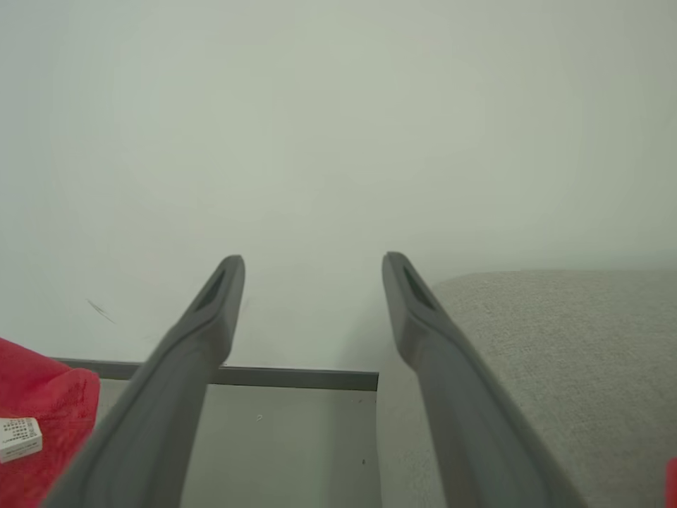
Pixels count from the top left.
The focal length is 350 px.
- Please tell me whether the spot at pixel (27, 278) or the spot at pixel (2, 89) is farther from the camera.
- the spot at pixel (27, 278)
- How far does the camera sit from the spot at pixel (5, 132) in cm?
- 40 centimeters
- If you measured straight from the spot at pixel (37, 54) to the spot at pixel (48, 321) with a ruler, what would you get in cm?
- 36 centimeters
